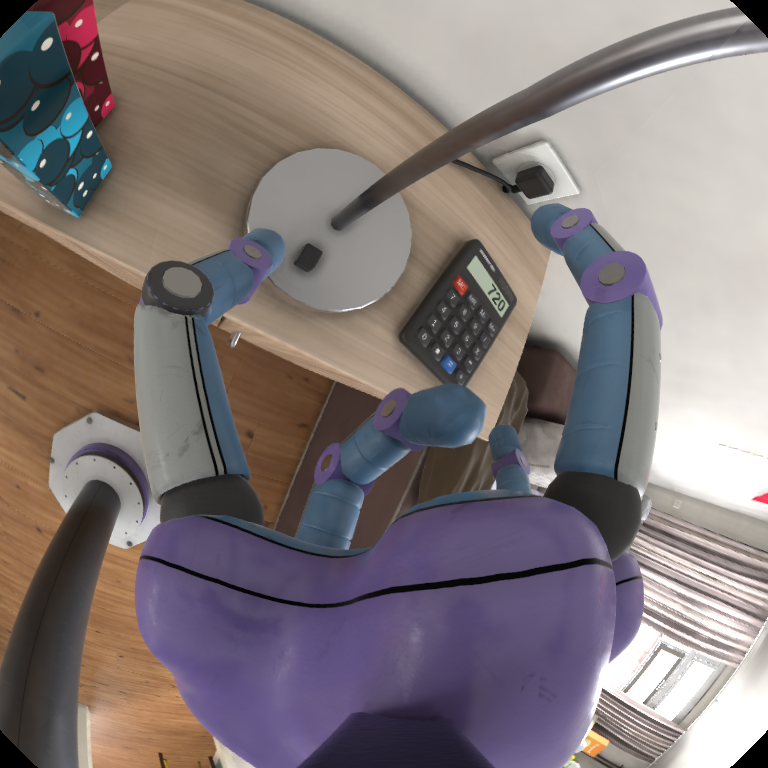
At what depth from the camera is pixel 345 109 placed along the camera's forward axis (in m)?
0.214

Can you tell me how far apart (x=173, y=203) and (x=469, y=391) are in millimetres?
238

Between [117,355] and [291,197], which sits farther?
[117,355]

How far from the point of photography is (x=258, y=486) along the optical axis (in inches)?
42.84

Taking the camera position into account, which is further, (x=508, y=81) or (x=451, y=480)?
(x=451, y=480)

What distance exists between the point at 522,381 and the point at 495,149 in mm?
496

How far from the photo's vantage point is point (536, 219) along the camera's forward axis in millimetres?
113

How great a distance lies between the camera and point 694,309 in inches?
12.51

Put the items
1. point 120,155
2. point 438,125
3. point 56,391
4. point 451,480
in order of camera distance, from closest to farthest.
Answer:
point 120,155 → point 438,125 → point 451,480 → point 56,391

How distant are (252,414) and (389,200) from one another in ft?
3.194

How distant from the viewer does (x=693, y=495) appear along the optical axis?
1.740m

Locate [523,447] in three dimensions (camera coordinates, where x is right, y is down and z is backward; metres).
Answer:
(0.360, 0.164, -0.737)

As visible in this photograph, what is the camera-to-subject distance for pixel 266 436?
1081mm

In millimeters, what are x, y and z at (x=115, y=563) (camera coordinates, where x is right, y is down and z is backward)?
(-1095, 732, -779)

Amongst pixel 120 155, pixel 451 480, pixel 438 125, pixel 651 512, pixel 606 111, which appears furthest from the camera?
pixel 651 512

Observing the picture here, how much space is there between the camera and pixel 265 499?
1110mm

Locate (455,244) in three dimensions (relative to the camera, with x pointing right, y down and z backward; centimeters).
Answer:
(7.6, -14.9, -30.5)

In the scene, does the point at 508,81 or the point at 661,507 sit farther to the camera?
the point at 661,507

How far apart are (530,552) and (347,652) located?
0.080 feet

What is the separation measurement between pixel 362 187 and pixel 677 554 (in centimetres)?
354.7

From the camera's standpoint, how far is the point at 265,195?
18.3 centimetres

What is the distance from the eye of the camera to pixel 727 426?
1.704ft
